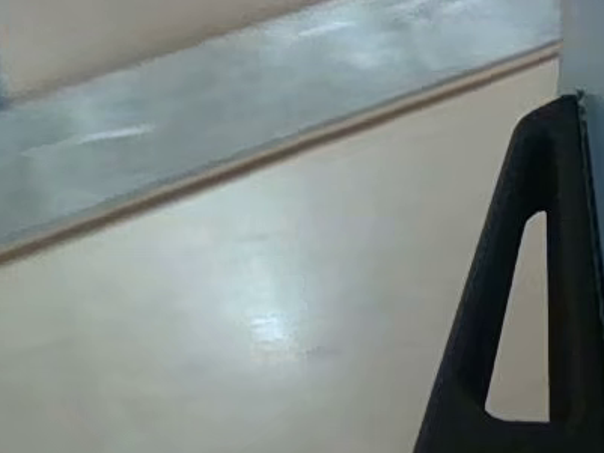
Going by depth from the camera, is the spot at [268, 383] the nearer one relative to the spot at [97, 167]? Reply YES or NO.
=> YES
Need depth of the spot at [9, 212] from the camera. Answer in a sentence.
=> Its depth is about 127 cm.
Check whether the distance from the camera to the spot at [380, 179] exceeds 90 cm. Reply YES or NO.
=> YES
